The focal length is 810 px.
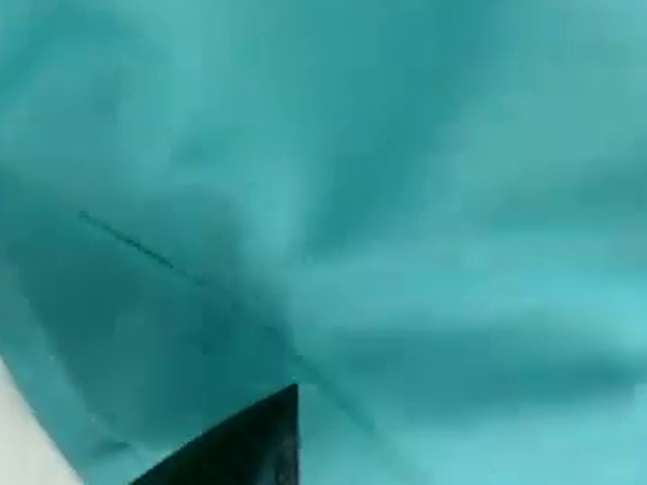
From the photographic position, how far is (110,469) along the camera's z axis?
162 millimetres

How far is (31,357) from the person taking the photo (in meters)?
0.16

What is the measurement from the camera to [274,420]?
4.89 inches

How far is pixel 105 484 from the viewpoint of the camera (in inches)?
6.42

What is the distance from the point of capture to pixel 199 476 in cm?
10.9

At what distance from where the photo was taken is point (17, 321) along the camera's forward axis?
15.7cm

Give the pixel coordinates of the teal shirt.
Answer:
[400,134]
